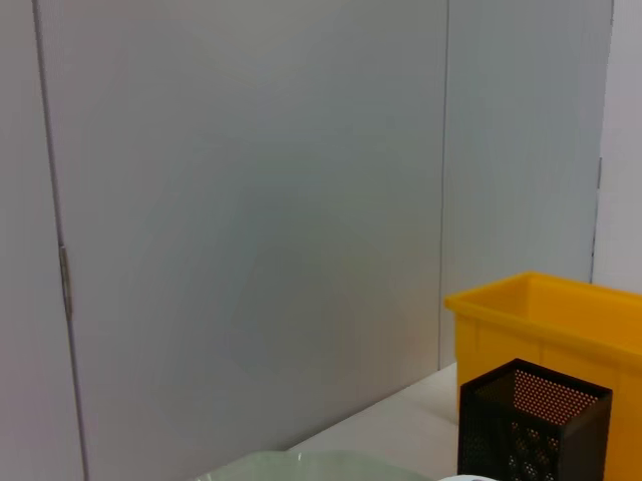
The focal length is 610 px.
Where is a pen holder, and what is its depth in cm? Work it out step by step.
Pixel: (532, 432)
Opposite edges: (460, 417), (609, 424)
Span in pixels = √((609 - 460)² + (424 - 417)²) = 149 px
Physical span ≈ 9.6 cm
Distance = focal length × physical span / span in pixels = 610 × 9.6 / 149 = 39.3 cm
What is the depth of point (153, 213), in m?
0.421
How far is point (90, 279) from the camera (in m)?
0.396
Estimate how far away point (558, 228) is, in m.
0.864
